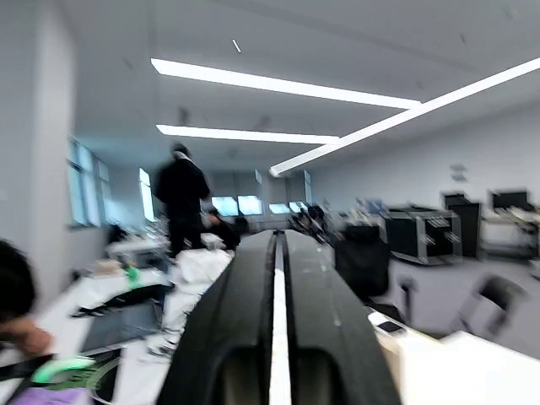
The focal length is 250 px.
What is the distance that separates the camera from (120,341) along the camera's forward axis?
0.740m

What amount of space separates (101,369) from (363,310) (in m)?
0.777

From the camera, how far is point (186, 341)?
6.0cm

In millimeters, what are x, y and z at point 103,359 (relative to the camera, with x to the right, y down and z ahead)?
(-439, 353, 653)

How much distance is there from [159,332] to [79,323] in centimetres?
32.5

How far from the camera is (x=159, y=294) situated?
41.65 inches

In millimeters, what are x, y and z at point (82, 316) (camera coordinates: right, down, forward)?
(-700, 349, 929)

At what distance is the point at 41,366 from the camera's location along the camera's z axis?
23.74 inches

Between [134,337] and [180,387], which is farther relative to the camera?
[134,337]

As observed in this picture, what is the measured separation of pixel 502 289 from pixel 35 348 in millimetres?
1630

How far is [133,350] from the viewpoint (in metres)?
0.696

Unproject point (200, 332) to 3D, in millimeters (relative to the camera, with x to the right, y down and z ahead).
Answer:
(-18, 27, 61)

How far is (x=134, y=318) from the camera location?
2.890 feet

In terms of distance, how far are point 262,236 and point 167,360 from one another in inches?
27.79

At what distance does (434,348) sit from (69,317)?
1.175m

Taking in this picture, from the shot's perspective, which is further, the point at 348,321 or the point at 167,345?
the point at 167,345

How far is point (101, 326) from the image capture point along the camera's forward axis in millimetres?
838

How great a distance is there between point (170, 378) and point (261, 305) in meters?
0.025

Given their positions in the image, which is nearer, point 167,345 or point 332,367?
point 332,367

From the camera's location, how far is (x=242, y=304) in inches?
2.55

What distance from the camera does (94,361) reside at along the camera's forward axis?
63.5cm
